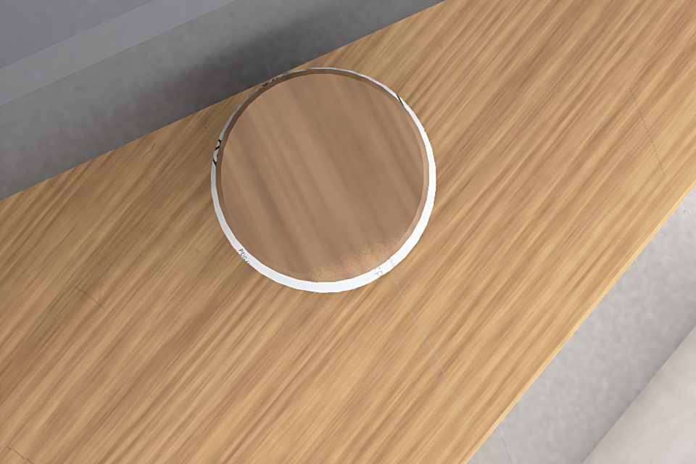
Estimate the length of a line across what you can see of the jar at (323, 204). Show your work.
True size ≈ 7.7 cm
Opposite edges: (323, 67), (323, 291)
Size in pixels = 291 - 67 = 224 px
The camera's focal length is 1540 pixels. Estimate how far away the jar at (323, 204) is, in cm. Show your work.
Distance = focal length · true size / size in pixels = 1540 · 7.7 / 224 = 52.9 cm
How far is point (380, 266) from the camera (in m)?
0.529
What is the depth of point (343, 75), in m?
0.515
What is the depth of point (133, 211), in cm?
62.2
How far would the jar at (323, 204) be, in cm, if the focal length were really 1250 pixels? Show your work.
Distance = focal length · true size / size in pixels = 1250 · 7.7 / 224 = 43.0 cm
